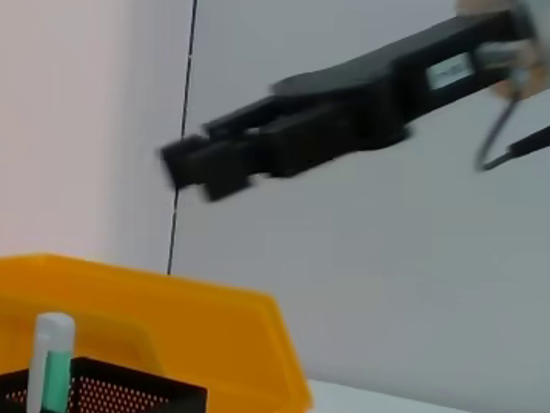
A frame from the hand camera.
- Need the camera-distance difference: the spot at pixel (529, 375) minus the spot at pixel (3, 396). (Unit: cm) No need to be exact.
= 42
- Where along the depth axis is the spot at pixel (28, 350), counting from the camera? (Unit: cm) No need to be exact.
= 48
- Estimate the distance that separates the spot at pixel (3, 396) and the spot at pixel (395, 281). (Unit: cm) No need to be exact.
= 50
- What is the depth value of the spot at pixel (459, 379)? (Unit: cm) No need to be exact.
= 82
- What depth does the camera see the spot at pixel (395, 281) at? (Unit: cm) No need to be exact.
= 83
